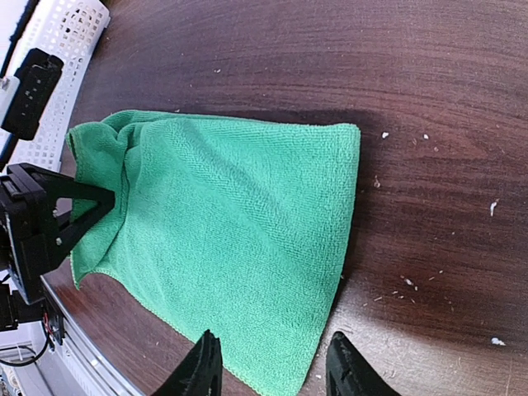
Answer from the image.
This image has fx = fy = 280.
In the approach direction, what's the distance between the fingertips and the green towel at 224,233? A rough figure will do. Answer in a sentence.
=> Counting only the direction the gripper points, the green towel at 224,233 is ahead of the jaw tips by 0.08 meters.
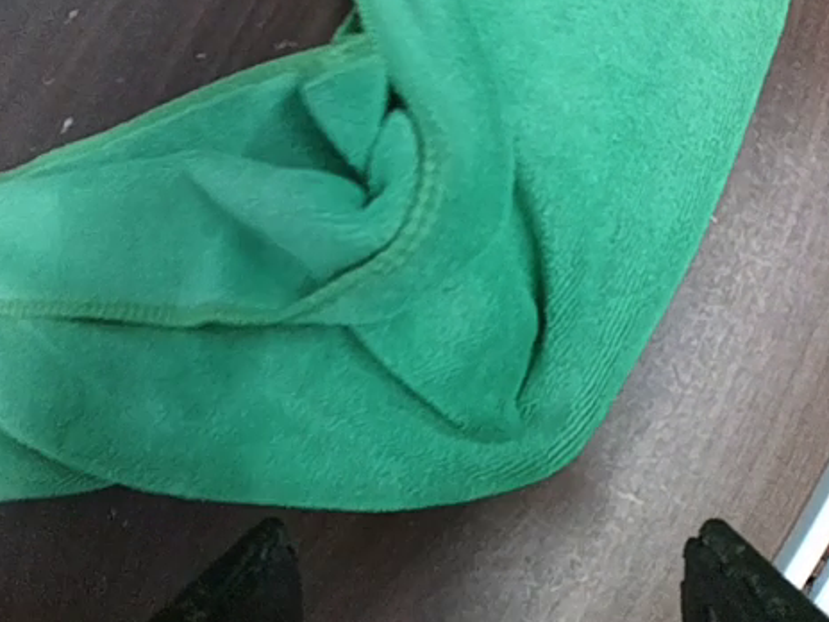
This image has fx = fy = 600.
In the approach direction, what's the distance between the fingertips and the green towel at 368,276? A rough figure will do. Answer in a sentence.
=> Counting only the direction the gripper points, the green towel at 368,276 is ahead of the jaw tips by 0.07 meters.
